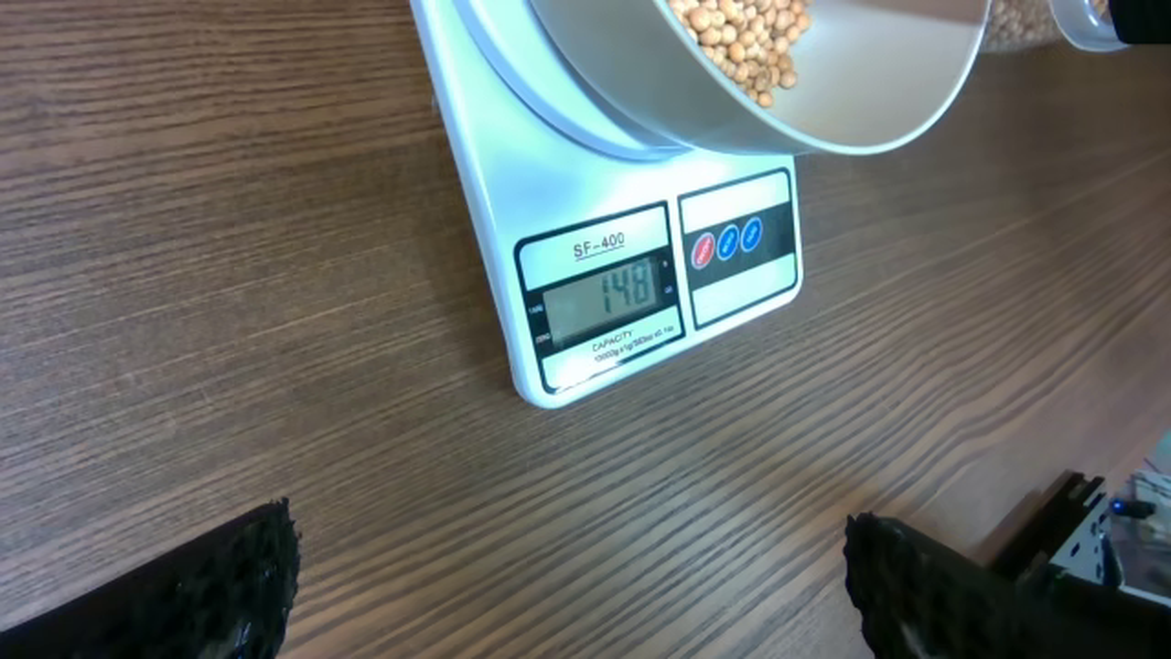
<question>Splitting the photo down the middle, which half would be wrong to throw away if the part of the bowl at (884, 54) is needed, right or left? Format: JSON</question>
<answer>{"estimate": "right"}</answer>
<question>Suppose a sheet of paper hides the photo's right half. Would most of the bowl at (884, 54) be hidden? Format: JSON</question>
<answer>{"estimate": "yes"}</answer>
